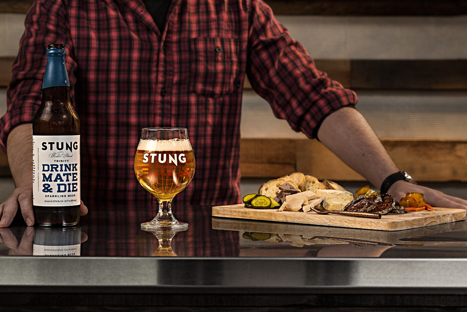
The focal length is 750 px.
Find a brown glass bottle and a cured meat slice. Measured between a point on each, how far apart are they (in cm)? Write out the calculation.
Brown glass bottle: at (56, 148), depth ≈ 111.9 cm
Cured meat slice: at (363, 204), depth ≈ 122.1 cm
Gap in the image plane ≈ 48.1 cm
Depth gap = 122.1 - 111.9 = 10.2 cm
Total distance = sqrt(gap in the image plane^2 + depth gap^2) = sqrt(48.1^2 + 10.2^2) = 49.2 cm
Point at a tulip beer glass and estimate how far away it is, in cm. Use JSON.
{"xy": [164, 171], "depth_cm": 114.0}
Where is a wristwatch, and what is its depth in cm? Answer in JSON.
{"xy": [394, 179], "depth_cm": 154.3}
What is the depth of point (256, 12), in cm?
192.1
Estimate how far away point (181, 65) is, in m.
1.841
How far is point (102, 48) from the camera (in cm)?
180.6
